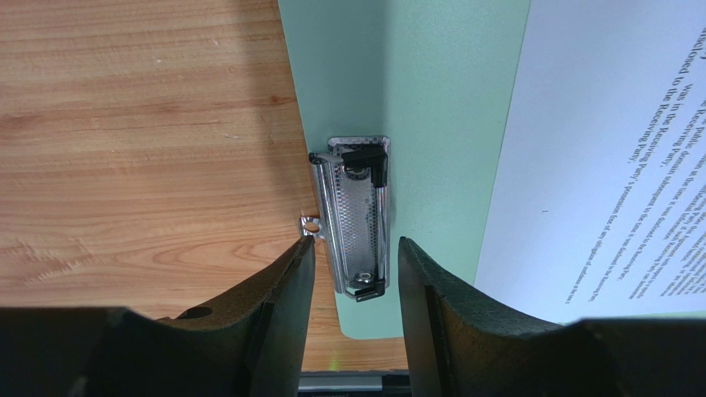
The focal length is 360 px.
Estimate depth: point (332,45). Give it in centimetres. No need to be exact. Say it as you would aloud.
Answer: Eleven centimetres.
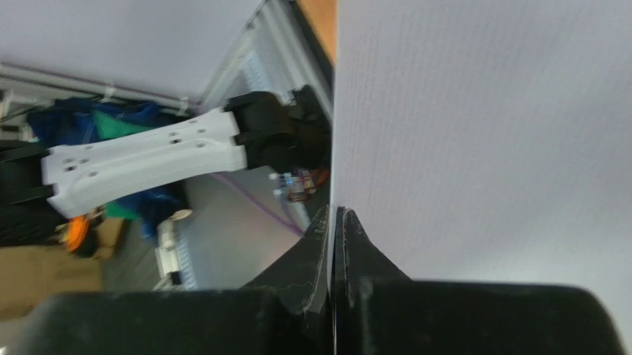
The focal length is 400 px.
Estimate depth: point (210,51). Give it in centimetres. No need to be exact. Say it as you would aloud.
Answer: Seventy-six centimetres.
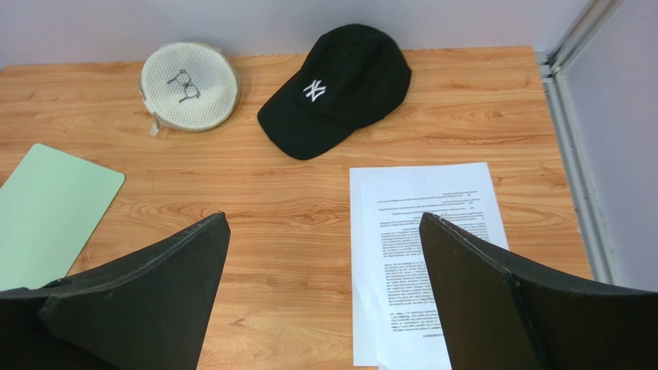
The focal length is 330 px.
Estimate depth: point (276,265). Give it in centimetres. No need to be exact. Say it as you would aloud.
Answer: Fifty-one centimetres.
